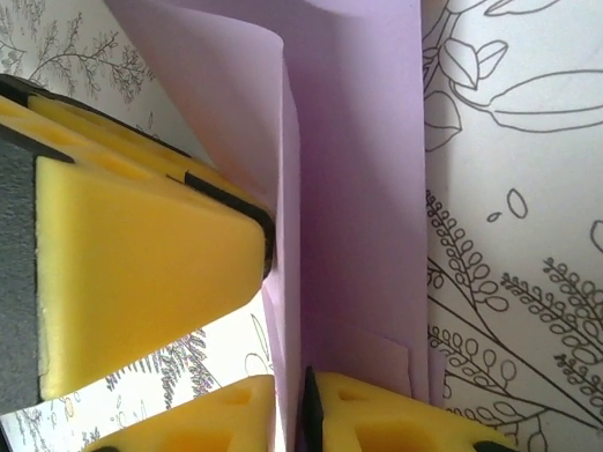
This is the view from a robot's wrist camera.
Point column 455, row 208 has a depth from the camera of 7.6 centimeters.
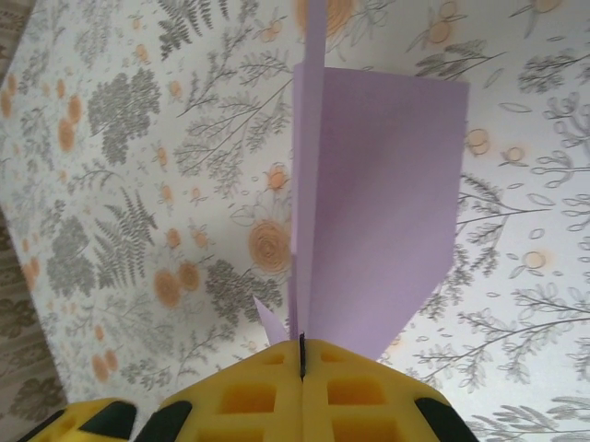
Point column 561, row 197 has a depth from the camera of 17.2 centimeters.
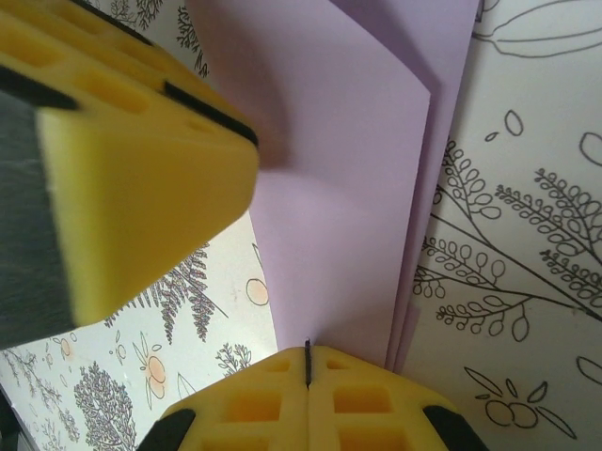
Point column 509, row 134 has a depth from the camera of 6.4 centimeters.
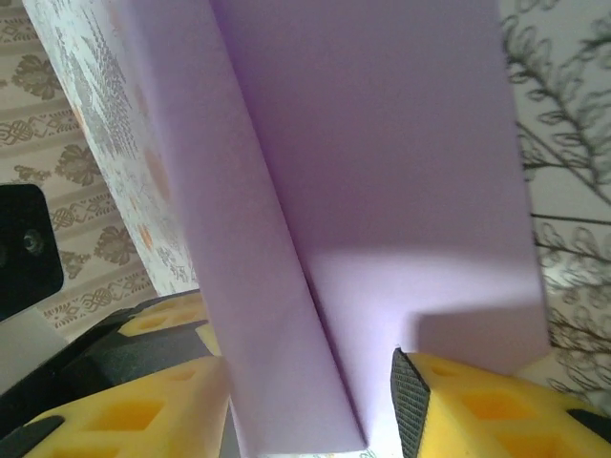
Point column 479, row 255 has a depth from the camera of 7.0 centimeters.
